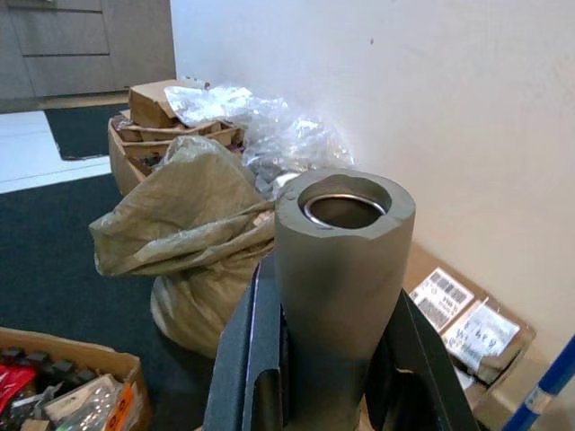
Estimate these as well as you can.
Along the viewing direction, how far away is the surface at column 174, row 167?
(a) 1.220 m
(b) 0.768 m
(c) 0.484 m
b
Depth reading at the surface at column 513, row 56?
(a) 1.265 m
(b) 0.627 m
(c) 2.552 m
(d) 5.148 m
b
Please give distance of the surface at column 532, row 130 from the surface at column 441, row 124.
(a) 0.485 m
(b) 0.288 m
(c) 0.171 m
c
For this image, is the surface at column 192, row 125 less than 0.71 m away from the camera?
(a) Yes
(b) No
b
The surface at column 532, row 130 is how far from the camera?
(a) 0.636 m
(b) 1.378 m
(c) 6.481 m
(d) 2.989 m
a
How far away does the surface at column 485, row 174 sit from the point where this was shot?
(a) 0.720 m
(b) 0.488 m
a
How far is the surface at column 441, row 124 from where the picture was taken?
(a) 1.496 m
(b) 0.762 m
b
